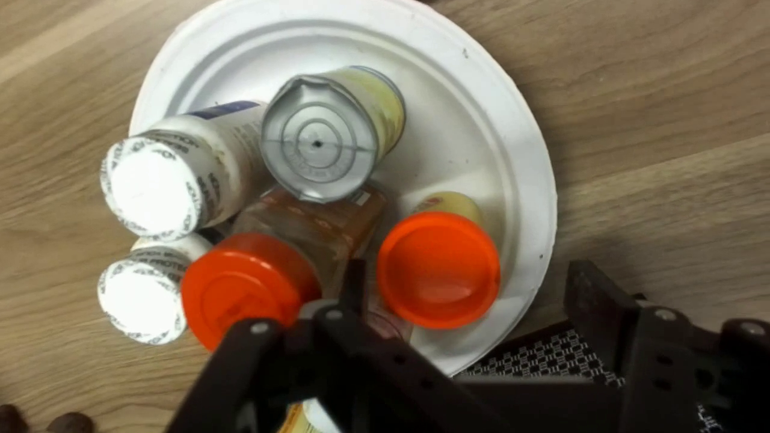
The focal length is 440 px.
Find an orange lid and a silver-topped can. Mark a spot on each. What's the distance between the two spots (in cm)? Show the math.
Orange lid: at (437, 259), depth ≈ 16.9 cm
Silver-topped can: at (335, 115), depth ≈ 15.3 cm
Gap in the image plane ≈ 6.4 cm
Depth gap = 16.9 - 15.3 = 1.6 cm
Total distance = √(gap in the image plane² + depth gap²) = √(6.4² + 1.6²) = 6.6 cm
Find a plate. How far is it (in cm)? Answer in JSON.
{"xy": [471, 151], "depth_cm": 20.8}
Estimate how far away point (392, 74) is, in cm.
20.3
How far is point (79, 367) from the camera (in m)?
0.324
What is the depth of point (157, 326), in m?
0.179
